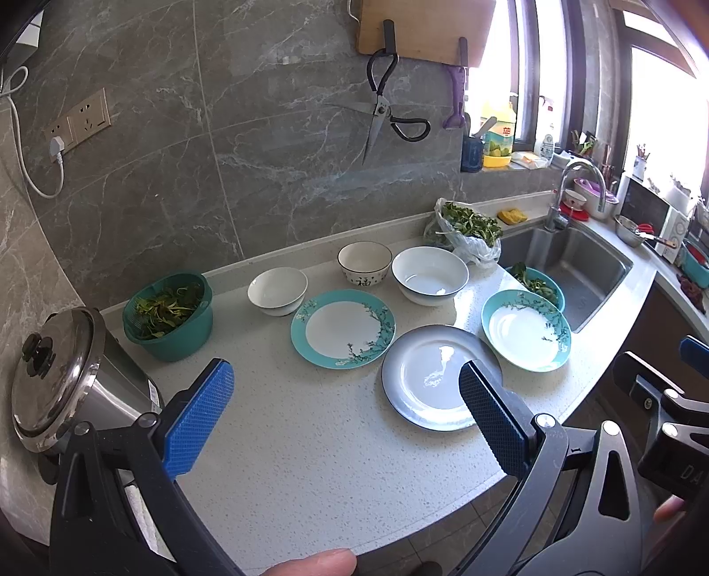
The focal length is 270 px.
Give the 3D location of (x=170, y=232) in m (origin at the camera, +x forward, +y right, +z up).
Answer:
(0.470, -0.370, 0.122)

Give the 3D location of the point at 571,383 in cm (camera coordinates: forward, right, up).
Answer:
(37.9, 42.5, -17.6)

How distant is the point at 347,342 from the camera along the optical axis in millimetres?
491

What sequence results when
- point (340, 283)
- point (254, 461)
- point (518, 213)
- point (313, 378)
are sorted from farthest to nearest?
point (518, 213), point (340, 283), point (313, 378), point (254, 461)

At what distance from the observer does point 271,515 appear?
10.74 inches

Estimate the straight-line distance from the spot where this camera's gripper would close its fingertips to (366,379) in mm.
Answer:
331

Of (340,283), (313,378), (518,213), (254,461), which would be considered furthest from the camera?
(518,213)

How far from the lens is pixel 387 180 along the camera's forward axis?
606 millimetres

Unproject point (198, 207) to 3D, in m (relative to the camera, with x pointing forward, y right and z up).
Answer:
(0.467, -0.302, 0.168)

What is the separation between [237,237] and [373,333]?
1.131ft

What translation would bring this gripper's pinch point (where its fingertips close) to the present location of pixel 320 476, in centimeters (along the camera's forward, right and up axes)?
(19.7, -4.3, -22.8)

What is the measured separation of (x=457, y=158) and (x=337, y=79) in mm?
393

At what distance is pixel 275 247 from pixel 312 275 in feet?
0.348

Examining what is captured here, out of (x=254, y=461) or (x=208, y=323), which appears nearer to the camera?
(x=254, y=461)

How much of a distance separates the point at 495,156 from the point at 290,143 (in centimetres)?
64.3

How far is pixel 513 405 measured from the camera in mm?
74

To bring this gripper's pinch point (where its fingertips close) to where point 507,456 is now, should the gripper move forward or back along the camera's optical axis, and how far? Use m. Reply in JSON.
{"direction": "back", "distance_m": 0.064}

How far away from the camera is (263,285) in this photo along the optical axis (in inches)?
22.62

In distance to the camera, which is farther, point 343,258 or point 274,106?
point 343,258

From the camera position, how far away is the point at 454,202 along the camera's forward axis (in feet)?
2.302

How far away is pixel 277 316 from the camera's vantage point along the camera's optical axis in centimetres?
54.0

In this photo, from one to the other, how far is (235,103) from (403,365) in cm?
55.0

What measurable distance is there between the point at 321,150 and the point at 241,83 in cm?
21.5

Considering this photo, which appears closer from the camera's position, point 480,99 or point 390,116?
point 390,116

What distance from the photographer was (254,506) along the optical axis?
0.917 ft

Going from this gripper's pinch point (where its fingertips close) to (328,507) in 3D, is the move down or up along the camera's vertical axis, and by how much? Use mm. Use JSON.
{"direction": "down", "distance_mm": 263}

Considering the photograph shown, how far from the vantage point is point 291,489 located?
31.0 cm
